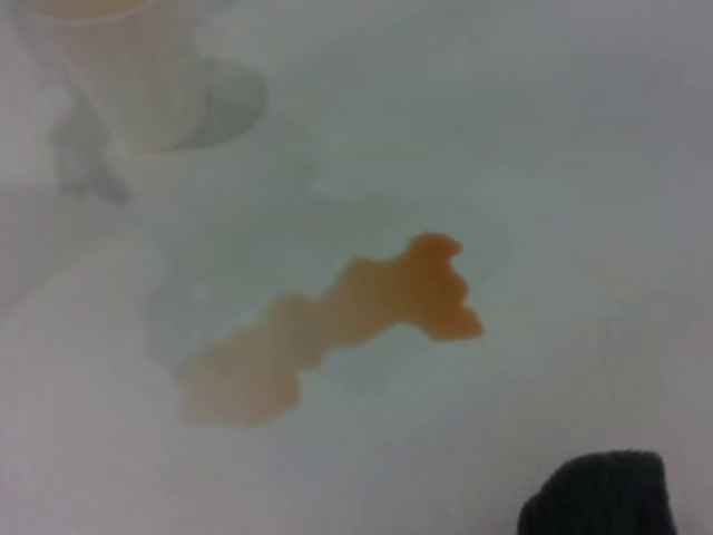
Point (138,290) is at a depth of 29.8 centimeters.
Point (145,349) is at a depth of 27.9 centimeters.
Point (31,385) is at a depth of 27.3 centimeters.
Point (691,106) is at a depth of 34.2 centimeters.
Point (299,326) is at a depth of 28.0 centimeters.
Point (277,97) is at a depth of 37.0 centimeters.
